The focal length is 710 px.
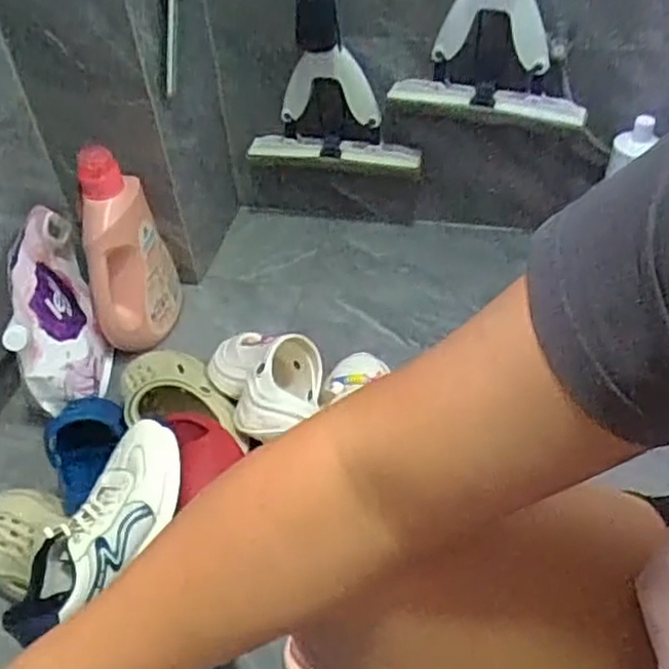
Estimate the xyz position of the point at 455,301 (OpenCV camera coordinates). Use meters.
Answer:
(0.219, -0.061, 1.298)

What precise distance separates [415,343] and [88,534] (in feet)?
2.11

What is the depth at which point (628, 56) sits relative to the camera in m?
1.17

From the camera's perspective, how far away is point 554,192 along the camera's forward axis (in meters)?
1.32

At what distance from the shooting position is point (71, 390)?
107.0 cm

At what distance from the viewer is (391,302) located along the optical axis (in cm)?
129.1

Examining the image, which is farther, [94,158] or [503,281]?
[503,281]

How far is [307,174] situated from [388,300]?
0.29m

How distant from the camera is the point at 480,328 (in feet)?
1.05

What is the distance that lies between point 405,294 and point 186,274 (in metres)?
0.40

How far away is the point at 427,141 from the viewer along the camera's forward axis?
4.188 feet

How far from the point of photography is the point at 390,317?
126.6 cm

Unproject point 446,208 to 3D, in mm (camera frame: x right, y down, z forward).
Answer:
(217, -243, 1379)

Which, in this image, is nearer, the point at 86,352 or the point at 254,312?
the point at 86,352

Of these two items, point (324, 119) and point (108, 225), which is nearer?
point (108, 225)

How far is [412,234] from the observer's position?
139.8 cm

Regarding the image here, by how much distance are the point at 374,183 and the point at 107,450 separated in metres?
0.72

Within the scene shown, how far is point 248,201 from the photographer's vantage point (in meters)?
1.43

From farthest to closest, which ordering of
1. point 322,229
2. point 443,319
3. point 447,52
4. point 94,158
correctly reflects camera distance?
point 322,229 > point 443,319 > point 447,52 > point 94,158

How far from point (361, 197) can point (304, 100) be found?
245 mm

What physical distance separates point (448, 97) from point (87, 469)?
837mm

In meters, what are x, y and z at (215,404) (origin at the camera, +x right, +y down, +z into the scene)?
(-0.159, 0.094, 0.957)

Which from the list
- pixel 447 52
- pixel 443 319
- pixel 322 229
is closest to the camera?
pixel 447 52
